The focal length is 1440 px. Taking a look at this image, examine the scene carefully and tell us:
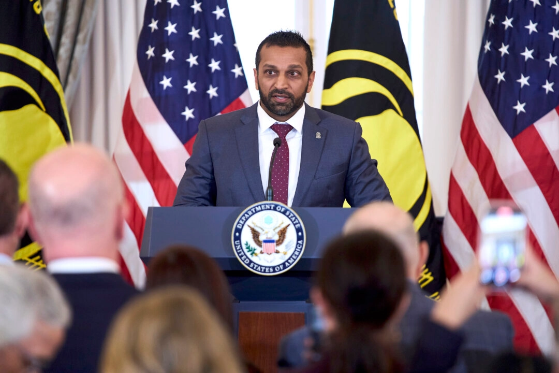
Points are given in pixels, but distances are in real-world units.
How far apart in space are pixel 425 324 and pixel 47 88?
6973mm

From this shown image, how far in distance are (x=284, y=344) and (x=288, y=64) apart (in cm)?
399

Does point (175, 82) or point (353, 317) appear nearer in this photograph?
point (353, 317)

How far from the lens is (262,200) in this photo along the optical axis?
686 centimetres

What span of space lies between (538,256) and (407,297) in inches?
261

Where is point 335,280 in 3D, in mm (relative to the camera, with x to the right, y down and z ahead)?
(108, 182, 2793)

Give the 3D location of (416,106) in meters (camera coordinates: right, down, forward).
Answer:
(1.05, -0.61, 11.06)

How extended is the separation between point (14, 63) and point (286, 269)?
193 inches

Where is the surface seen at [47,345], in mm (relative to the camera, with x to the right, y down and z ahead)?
(-489, 335, 3033)

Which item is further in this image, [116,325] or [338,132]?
[338,132]

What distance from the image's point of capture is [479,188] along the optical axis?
980 cm

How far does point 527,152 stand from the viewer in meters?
9.73

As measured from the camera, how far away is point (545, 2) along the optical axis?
973 cm

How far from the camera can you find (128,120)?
10.2 meters

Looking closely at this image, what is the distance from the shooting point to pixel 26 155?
30.9 ft

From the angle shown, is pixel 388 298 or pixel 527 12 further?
pixel 527 12

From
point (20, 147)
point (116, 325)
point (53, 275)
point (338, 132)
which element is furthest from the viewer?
point (20, 147)

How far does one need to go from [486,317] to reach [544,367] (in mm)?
803

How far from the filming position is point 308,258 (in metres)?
5.12

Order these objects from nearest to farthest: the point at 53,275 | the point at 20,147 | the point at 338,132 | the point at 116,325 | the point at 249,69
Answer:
the point at 116,325
the point at 53,275
the point at 338,132
the point at 20,147
the point at 249,69

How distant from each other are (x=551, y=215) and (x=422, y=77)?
6.13ft

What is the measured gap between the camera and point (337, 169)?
22.7 ft

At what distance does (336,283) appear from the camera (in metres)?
2.79
